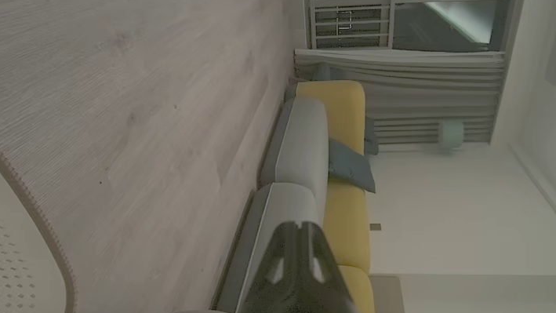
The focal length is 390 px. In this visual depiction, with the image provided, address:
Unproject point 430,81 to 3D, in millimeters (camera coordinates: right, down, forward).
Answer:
(1660, -830, 4139)

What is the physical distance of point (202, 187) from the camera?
4.556 feet

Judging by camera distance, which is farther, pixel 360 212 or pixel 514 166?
pixel 514 166

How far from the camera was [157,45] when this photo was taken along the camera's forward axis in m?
1.10

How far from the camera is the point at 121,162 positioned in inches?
35.62

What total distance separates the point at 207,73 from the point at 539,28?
3.89 meters

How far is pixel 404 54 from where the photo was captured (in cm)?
412.9

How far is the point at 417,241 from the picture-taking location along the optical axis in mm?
3039

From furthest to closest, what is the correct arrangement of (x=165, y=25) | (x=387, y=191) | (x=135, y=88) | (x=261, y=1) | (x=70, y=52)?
(x=387, y=191)
(x=261, y=1)
(x=165, y=25)
(x=135, y=88)
(x=70, y=52)

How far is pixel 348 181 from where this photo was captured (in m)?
3.12

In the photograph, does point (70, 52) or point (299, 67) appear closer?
point (70, 52)

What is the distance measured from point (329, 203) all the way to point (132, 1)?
2.17 meters

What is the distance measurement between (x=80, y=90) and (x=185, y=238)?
0.60 metres

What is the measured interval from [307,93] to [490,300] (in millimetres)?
2269

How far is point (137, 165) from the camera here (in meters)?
0.97

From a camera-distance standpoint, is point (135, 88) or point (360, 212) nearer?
point (135, 88)

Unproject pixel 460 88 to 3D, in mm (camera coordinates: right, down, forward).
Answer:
(2012, -761, 4137)

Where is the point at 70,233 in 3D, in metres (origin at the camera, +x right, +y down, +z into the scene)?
(-0.383, 0.143, 0.721)

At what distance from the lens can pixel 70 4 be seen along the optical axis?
0.76 m

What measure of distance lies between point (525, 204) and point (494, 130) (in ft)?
3.83

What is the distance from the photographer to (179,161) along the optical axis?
120.9 centimetres

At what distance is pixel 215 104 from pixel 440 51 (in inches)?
147.79

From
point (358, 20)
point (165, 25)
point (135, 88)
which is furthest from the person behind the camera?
point (358, 20)
